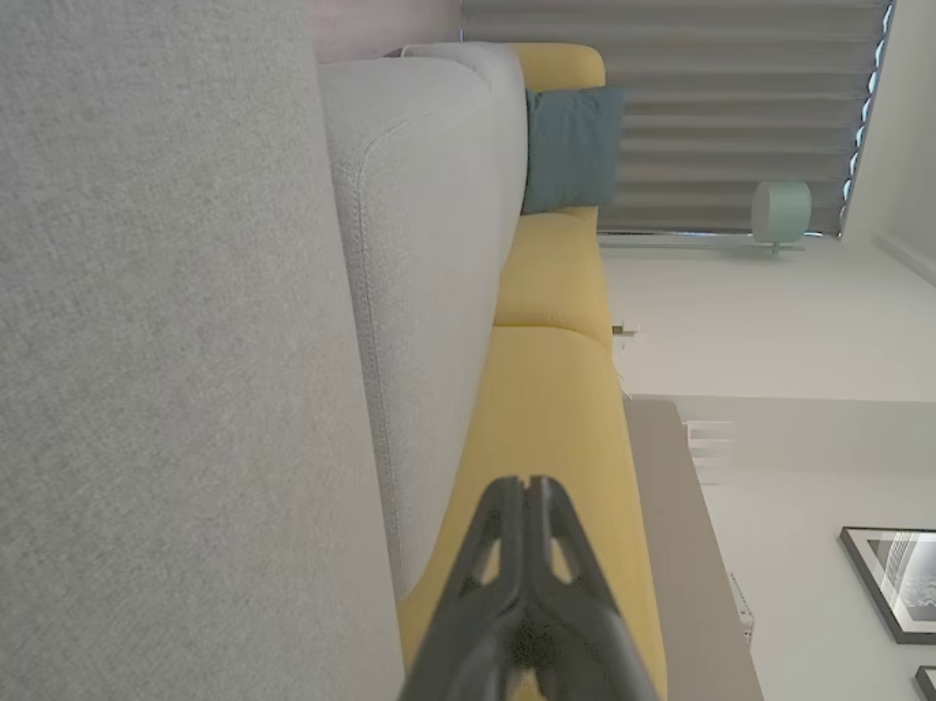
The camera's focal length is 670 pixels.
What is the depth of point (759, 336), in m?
2.538
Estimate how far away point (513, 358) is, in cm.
159.3
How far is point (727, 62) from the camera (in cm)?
333.0
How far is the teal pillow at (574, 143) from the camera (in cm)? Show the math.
True size: about 42.9 cm
Edges: (571, 204), (577, 90)
Size in pixels = sqrt((577 - 571)^2 + (204 - 90)^2) = 114 px
Depth = focal length * true size / size in pixels = 670 * 42.9 / 114 = 252.1 cm
